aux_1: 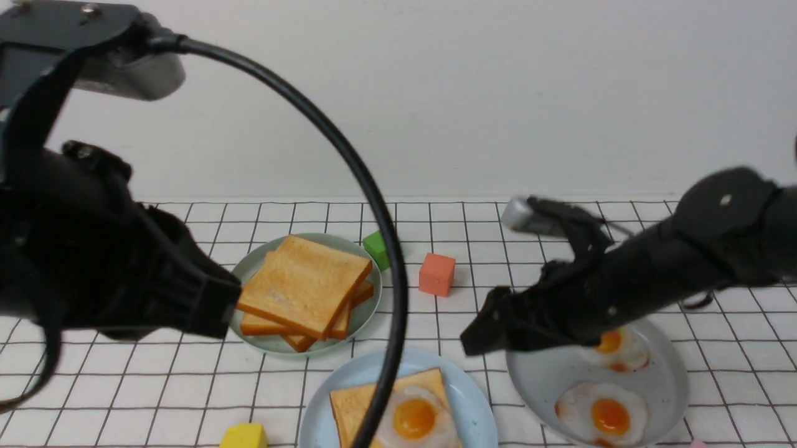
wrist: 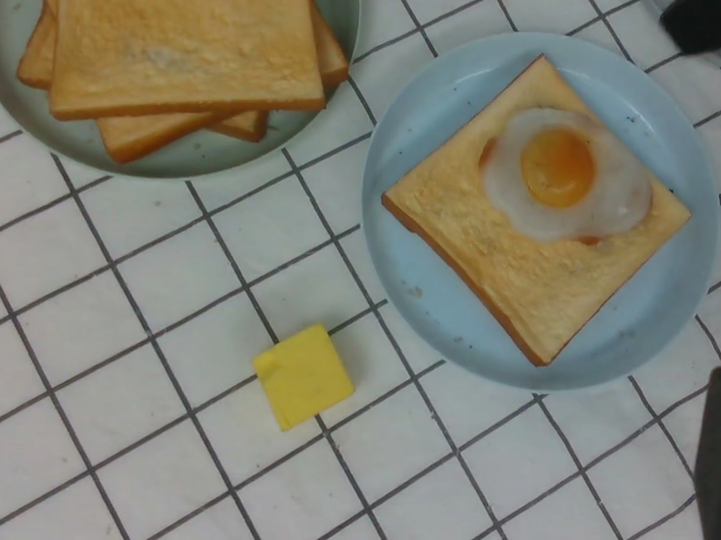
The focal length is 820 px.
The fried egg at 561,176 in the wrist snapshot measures 8 centimetres across.
